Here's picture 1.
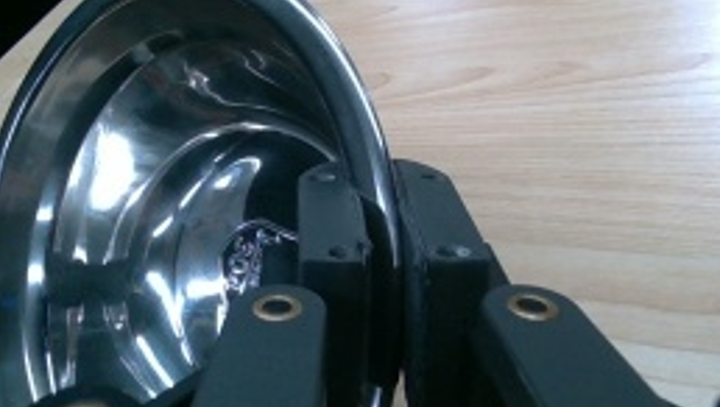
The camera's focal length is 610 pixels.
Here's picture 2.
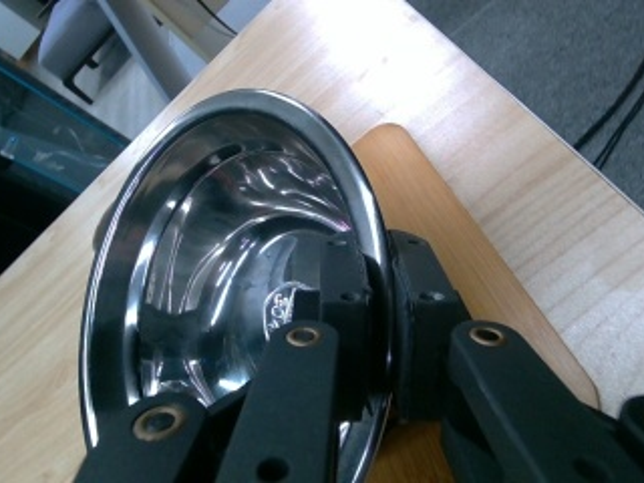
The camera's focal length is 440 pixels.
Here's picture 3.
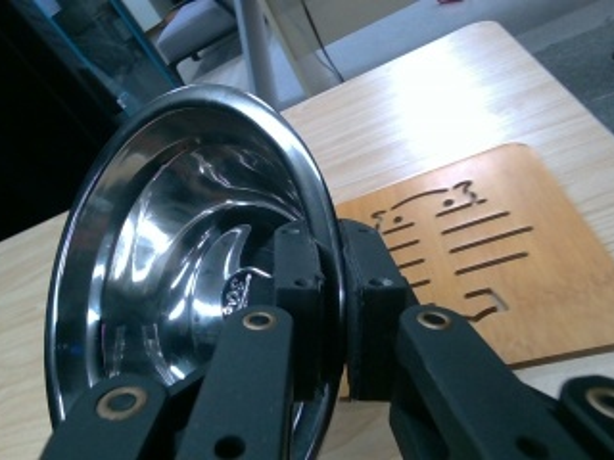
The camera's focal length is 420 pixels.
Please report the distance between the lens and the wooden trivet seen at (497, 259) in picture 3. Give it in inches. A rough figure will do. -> 8 in
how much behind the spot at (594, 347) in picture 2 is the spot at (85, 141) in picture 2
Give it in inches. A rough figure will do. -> 66 in
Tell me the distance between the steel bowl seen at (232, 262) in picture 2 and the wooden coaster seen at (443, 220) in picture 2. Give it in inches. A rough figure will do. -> 4 in
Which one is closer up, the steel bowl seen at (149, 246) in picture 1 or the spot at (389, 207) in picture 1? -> The spot at (389, 207) in picture 1
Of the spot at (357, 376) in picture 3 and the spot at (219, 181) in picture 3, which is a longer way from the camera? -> The spot at (219, 181) in picture 3
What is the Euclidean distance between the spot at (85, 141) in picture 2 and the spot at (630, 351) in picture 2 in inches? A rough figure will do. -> 79 in
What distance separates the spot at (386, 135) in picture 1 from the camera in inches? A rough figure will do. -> 11 in
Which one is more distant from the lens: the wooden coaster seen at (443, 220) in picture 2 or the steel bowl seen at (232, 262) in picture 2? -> The steel bowl
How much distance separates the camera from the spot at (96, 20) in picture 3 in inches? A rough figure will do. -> 64 in
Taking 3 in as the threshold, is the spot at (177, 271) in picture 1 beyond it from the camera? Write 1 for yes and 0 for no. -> 1
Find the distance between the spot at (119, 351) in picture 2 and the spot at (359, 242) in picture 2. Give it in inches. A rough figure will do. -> 5 in
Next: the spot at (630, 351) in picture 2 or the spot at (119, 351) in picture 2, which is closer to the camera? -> The spot at (630, 351) in picture 2
